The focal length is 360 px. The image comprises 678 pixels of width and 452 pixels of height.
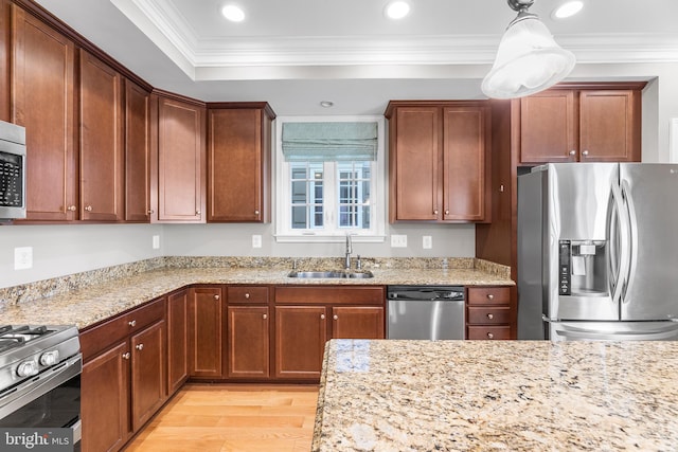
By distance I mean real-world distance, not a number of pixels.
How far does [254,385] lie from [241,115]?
223 cm

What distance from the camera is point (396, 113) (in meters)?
3.05

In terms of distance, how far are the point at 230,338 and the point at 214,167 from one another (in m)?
1.42

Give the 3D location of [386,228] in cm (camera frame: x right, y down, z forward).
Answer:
(45, 2, 344)

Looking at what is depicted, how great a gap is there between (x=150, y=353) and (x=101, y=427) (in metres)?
0.52

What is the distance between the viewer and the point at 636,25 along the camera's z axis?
2400mm

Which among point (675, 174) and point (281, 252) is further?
point (281, 252)

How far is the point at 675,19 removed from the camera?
2.33 m

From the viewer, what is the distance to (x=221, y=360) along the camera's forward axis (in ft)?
9.16

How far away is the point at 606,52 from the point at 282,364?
3290 mm

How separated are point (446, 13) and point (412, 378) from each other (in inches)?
87.0

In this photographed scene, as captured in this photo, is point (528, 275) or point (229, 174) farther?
point (229, 174)

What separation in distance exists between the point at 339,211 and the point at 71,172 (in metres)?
2.14

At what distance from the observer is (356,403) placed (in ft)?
2.56

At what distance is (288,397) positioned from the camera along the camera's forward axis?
2.69 m

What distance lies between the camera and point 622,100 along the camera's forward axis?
2.66m

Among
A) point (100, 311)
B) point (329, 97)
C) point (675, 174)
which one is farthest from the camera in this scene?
point (329, 97)

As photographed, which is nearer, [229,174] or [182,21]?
[182,21]

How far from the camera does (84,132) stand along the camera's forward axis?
205cm

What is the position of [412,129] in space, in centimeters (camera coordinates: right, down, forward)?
(62, -81, 304)

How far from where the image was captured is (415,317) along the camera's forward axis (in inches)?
106

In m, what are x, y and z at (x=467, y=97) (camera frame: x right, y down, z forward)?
(1.06, -1.05, 2.97)

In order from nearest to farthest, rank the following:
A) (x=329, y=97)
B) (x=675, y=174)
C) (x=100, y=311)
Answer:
(x=100, y=311) < (x=675, y=174) < (x=329, y=97)
